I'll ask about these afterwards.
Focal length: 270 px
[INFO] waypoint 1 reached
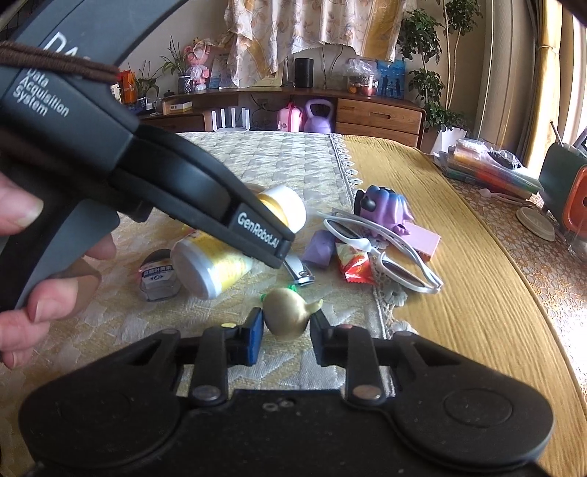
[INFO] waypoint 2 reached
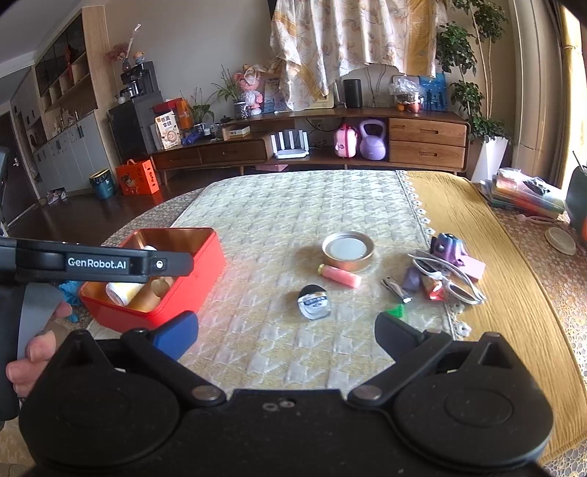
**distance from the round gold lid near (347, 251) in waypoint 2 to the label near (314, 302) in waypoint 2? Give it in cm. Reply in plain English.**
The estimated distance from the label near (314, 302) in waypoint 2 to the round gold lid near (347, 251) in waypoint 2 is 10 cm.

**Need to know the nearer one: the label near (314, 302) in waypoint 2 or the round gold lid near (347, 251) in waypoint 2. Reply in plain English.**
In the comparison between the label near (314, 302) in waypoint 2 and the round gold lid near (347, 251) in waypoint 2, the closer to the camera is the label.

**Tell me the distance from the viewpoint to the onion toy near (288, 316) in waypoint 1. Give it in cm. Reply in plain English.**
The z-distance from the camera to the onion toy near (288, 316) in waypoint 1 is 13 cm.

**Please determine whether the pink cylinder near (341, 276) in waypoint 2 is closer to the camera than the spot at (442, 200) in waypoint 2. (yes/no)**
yes

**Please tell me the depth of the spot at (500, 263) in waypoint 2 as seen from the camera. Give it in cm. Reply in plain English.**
The depth of the spot at (500, 263) in waypoint 2 is 33 cm.

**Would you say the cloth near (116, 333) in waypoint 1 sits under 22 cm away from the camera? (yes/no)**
yes

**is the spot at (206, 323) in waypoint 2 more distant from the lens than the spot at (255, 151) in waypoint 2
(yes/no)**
no

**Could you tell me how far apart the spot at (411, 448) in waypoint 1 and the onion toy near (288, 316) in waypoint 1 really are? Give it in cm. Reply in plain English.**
In the real scene, the spot at (411, 448) in waypoint 1 and the onion toy near (288, 316) in waypoint 1 are separated by 9 cm, point to point.

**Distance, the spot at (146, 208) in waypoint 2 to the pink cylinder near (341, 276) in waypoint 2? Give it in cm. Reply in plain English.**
Between the spot at (146, 208) in waypoint 2 and the pink cylinder near (341, 276) in waypoint 2, the distance is 202 cm.

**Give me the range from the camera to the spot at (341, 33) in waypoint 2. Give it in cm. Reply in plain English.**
Looking through the camera, the spot at (341, 33) in waypoint 2 is about 132 cm away.

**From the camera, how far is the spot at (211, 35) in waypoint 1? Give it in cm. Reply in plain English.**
As far as I can tell, the spot at (211, 35) in waypoint 1 is 143 cm from the camera.

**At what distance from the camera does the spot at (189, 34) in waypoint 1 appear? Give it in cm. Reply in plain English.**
Looking through the camera, the spot at (189, 34) in waypoint 1 is about 144 cm away.

